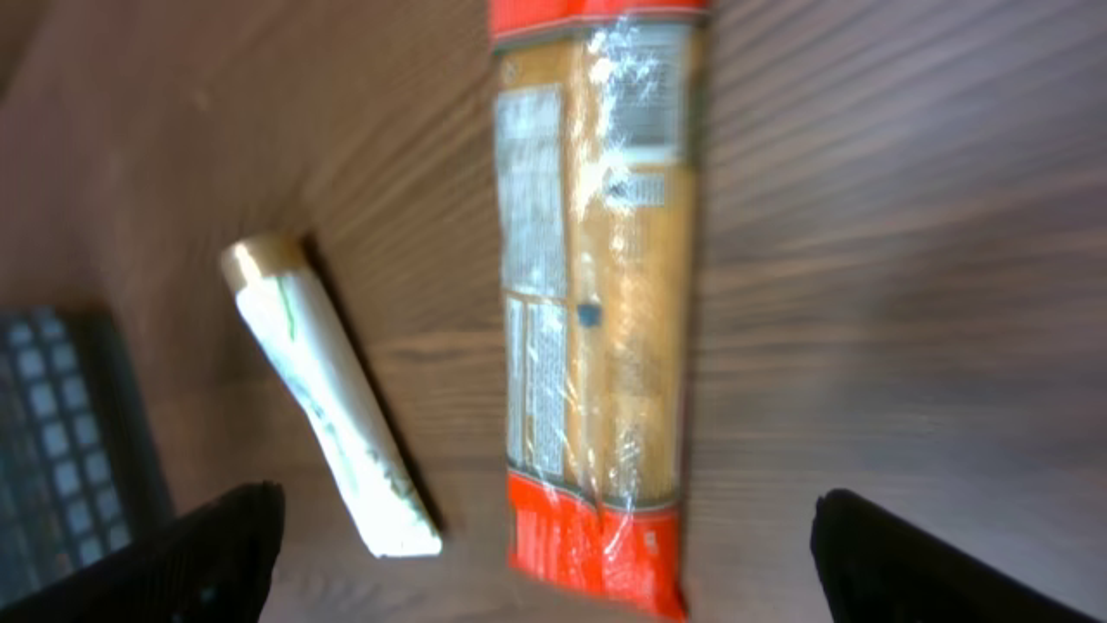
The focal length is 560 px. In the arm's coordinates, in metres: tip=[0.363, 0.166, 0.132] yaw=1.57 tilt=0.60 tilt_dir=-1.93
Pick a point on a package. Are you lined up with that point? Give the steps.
Package: pixel (597, 57)
Where the gripper would land, going straight down: (753, 329)
Gap right in the image ≈ -0.052 m
Gap up in the image ≈ 0.096 m
Image right, in the arm's axes = (cos(yaw), sin(yaw)) = (cos(1.57), sin(1.57)) = (0.001, 1.000)
Image up, in the arm's axes = (-sin(yaw), cos(yaw)) = (-1.000, 0.001)
Move = gap right × image right + gap up × image up = -0.052 × (0.001, 1.000) + 0.096 × (-1.000, 0.001) = (-0.096, -0.052) m
Target = tip + move = (0.363, 0.166) + (-0.096, -0.052) = (0.267, 0.114) m
Distance to move = √((-0.096)² + (-0.052)²) = 0.109 m
Lined up (within 0.02 m)? 0.109 ≥ 0.02, so no
